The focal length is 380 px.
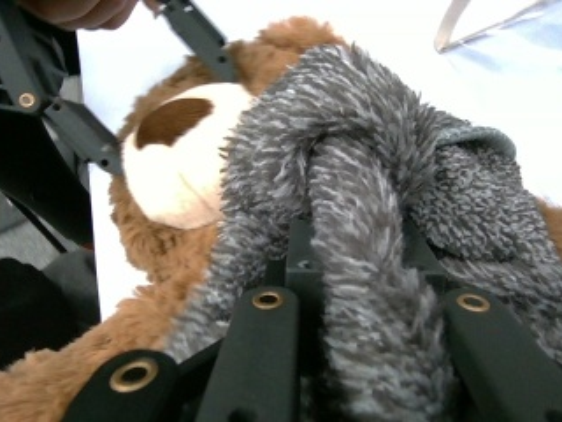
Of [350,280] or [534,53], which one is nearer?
[350,280]

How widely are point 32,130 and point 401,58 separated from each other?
0.366 metres

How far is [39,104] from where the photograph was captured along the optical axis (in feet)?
0.521

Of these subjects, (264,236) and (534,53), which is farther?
(534,53)

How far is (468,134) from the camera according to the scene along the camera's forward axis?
4.82 inches

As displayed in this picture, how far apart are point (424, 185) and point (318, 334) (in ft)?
0.170

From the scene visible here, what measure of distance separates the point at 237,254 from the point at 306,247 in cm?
2.6

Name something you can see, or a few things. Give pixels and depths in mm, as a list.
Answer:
- cloth (360,132): 89 mm

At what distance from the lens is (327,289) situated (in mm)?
76

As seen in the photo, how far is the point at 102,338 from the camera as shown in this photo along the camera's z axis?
0.155 m

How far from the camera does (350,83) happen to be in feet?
0.296

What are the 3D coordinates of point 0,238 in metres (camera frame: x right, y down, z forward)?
(-0.897, 0.088, 1.294)

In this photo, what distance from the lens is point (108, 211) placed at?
28.4 centimetres

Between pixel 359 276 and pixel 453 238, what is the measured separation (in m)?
0.043

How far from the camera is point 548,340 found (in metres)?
0.084

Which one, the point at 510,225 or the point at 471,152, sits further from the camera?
the point at 471,152

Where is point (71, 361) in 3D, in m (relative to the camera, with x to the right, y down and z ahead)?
(-0.080, 0.057, 0.151)

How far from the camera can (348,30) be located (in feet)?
0.980
